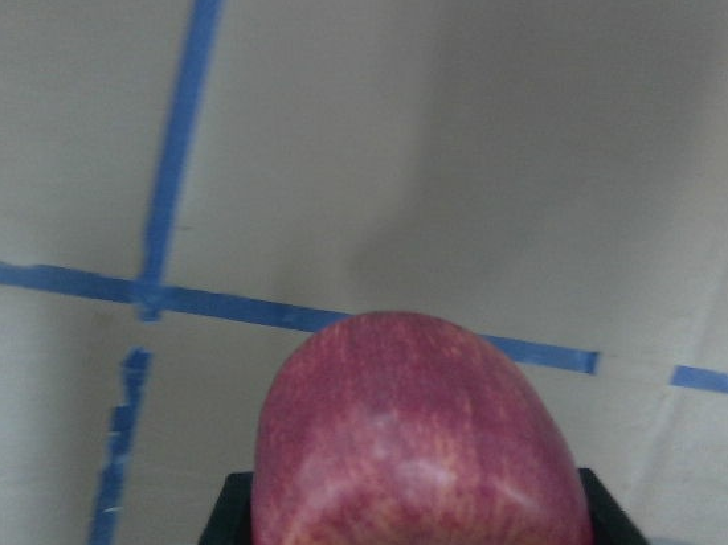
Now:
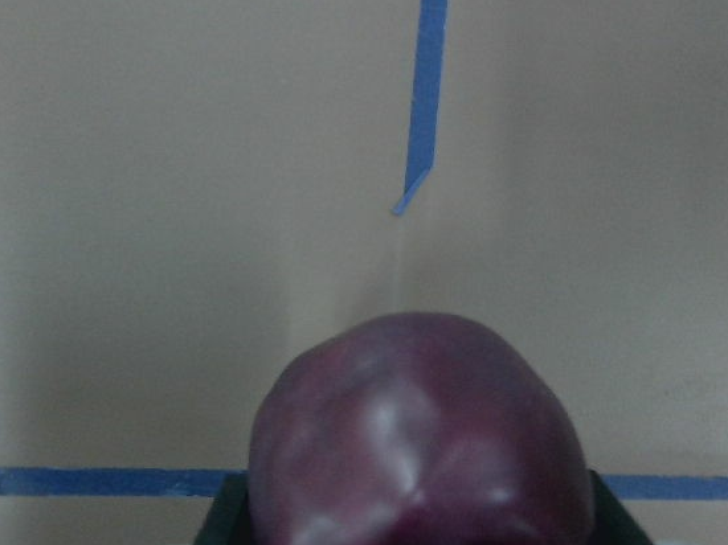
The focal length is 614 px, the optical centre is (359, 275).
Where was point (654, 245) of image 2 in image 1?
out of view
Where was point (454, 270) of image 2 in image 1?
out of view
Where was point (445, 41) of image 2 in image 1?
out of view
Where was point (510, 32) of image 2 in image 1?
out of view
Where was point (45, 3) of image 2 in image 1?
out of view
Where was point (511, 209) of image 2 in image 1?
out of view
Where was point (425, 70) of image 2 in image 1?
out of view
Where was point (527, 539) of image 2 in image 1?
moved
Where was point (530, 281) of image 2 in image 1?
out of view
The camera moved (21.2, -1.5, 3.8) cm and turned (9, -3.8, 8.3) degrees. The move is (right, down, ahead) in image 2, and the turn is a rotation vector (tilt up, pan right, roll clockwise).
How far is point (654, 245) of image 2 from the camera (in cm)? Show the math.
Match in image 1: out of view, so can't triangulate
Estimated depth: about 23.5 cm
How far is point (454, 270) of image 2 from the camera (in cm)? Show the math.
Match in image 1: out of view, so can't triangulate
Estimated depth: about 22.5 cm
